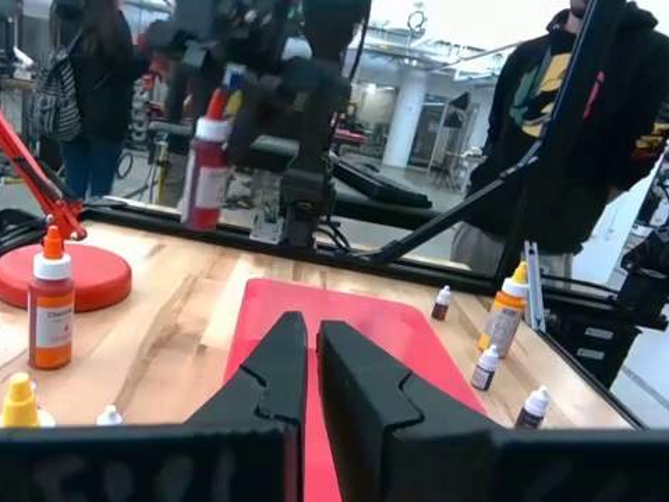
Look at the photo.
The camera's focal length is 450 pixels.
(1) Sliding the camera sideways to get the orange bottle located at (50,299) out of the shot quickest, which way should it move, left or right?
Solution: Right.
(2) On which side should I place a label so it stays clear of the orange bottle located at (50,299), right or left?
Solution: Right.
